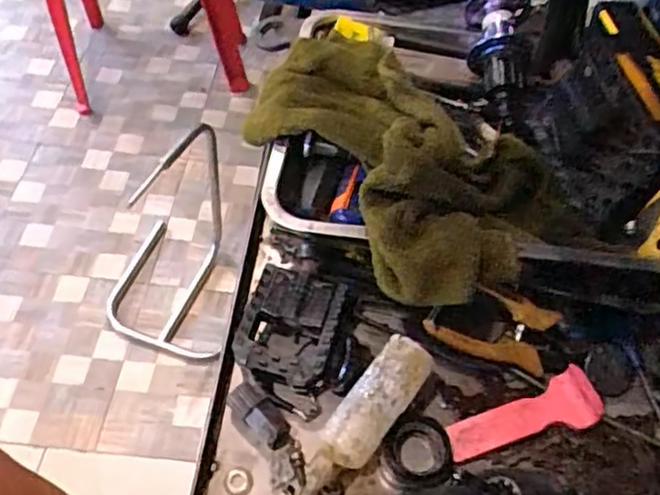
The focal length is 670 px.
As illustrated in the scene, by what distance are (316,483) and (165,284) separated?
1245 millimetres

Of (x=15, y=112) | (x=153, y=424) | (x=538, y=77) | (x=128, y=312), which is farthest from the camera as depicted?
(x=15, y=112)

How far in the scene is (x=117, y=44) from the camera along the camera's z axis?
7.092 feet

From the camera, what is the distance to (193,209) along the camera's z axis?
1.82 m

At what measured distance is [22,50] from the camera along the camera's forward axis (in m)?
2.10

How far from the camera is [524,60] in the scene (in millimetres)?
611

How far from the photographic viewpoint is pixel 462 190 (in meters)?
0.50

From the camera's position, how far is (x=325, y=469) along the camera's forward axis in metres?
0.46

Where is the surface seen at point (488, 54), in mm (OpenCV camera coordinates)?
(150, -182, 627)

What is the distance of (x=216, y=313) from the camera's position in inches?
63.11

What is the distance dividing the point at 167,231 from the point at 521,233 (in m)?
1.35

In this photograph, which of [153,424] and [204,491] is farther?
[153,424]

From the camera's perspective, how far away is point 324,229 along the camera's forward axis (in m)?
0.50

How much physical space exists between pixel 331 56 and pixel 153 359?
1.08 m

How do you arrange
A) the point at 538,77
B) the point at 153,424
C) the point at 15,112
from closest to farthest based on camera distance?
the point at 538,77, the point at 153,424, the point at 15,112

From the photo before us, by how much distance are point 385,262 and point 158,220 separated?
4.456 feet

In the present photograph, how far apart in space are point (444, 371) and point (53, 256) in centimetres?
138.8

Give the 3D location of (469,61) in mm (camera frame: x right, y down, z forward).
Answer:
(135, -180, 642)

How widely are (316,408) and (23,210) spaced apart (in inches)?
59.22

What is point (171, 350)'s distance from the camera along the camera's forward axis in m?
1.53

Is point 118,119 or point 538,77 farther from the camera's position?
point 118,119

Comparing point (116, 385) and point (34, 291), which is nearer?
point (116, 385)

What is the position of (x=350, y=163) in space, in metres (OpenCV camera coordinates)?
(0.017, -0.067, 0.540)
